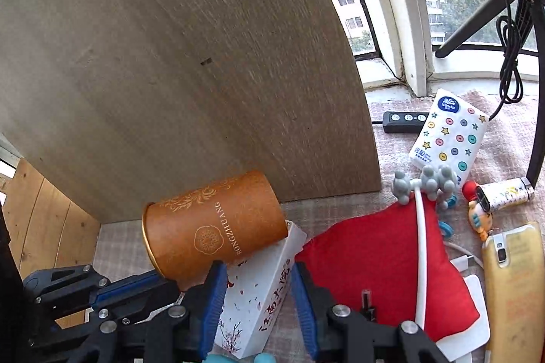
Q1. Okay, the orange paper cup versus the white box near (256,291): which one's closer to the camera?
A1. orange paper cup

Q2. Width across the orange paper cup, please. I need it in millimeters. Just the number.
A2. 50

Q3. I need the length of the orange paper cup. I need it in millimeters. Just the number.
A3. 83

